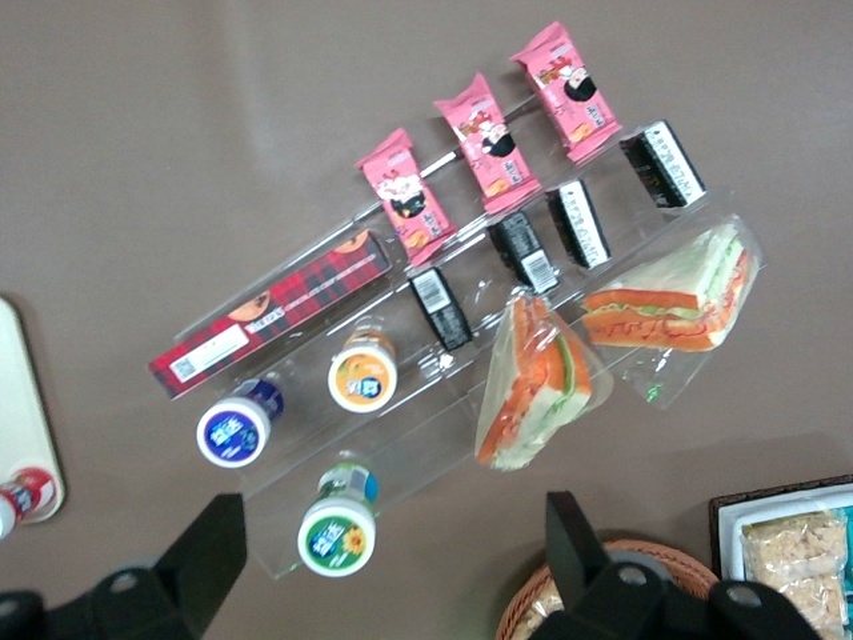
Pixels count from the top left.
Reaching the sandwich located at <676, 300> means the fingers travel 17.1 centimeters right, 4.3 centimeters up and 19.2 centimeters forward.
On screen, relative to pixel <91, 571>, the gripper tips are higher.
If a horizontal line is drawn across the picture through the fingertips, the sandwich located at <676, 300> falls above it.
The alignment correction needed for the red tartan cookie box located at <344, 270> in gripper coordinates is 7.0 centimeters left and 5.9 centimeters up.
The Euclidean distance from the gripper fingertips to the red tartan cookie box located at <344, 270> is 32.5 centimeters.
